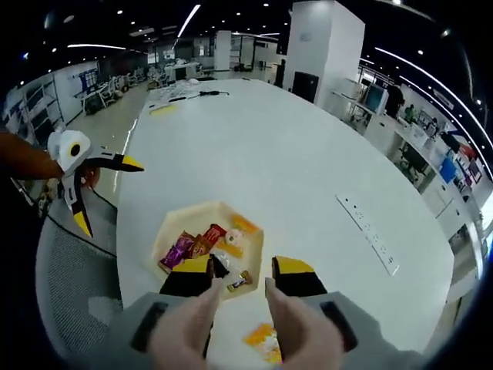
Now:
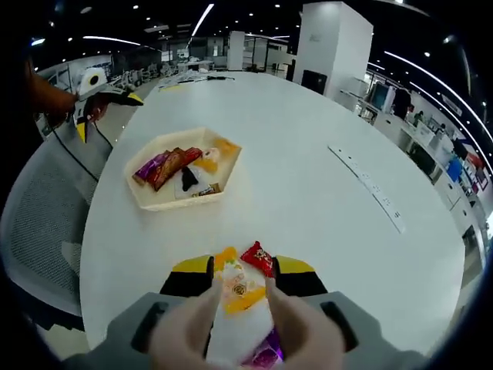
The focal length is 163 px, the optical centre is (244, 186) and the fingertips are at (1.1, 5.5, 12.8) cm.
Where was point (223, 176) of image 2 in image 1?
[251, 263]
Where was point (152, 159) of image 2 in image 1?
[175, 247]
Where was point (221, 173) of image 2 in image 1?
[248, 258]
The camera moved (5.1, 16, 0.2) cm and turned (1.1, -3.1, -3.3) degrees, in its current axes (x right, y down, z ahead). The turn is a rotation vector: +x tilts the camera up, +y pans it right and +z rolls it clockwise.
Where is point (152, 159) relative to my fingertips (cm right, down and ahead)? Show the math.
Same point in image 1: (175, 247)
Lens distortion: too large to triangulate
Depth ~ 26.5 cm
Right of the camera ~ -17.0 cm
Down from the camera ~ -4.9 cm
From the fingertips = (right, down, depth) - fingertips = (-17.0, -4.9, 26.5) - (1.1, 5.5, 12.8) = (-18.1, -10.4, 13.7) cm
Would the fingertips close on that exact spot? no
